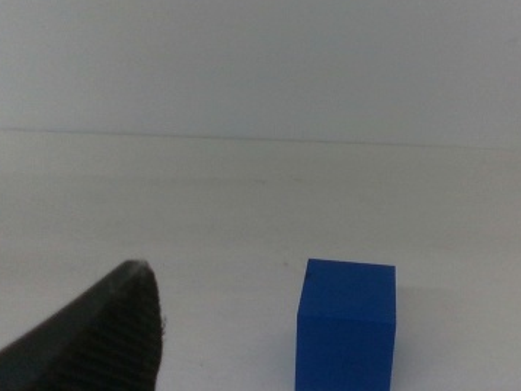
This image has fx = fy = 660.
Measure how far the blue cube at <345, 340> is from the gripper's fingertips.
The fingertips are 8.7 inches from the blue cube at <345, 340>.
